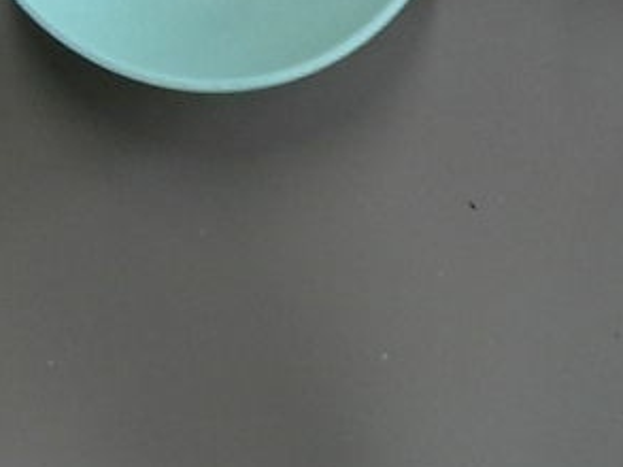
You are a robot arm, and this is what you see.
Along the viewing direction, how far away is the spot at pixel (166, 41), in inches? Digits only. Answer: 11.3
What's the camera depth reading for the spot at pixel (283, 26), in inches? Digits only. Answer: 11.5
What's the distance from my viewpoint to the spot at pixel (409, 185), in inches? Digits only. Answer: 12.7
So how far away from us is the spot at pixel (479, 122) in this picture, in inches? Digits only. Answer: 12.5
